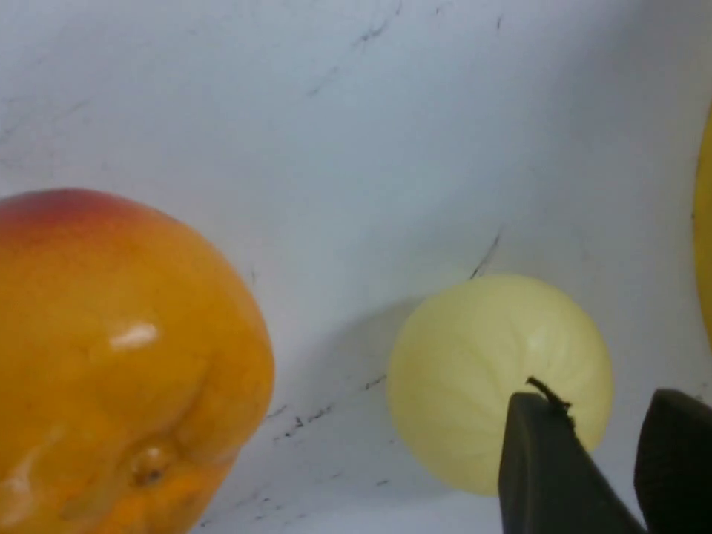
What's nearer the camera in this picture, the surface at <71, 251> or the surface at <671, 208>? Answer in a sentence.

The surface at <71, 251> is nearer the lens.

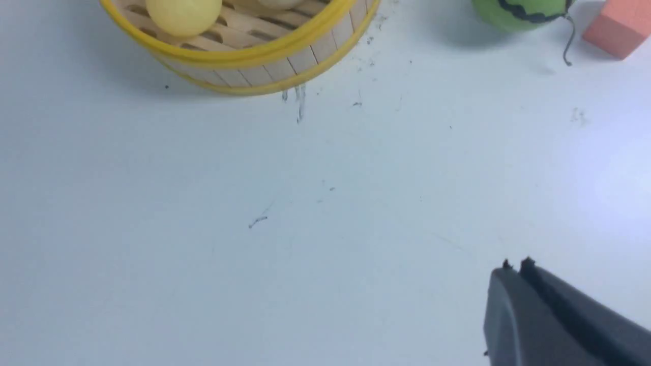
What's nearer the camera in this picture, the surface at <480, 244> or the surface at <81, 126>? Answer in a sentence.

The surface at <480, 244> is nearer the lens.

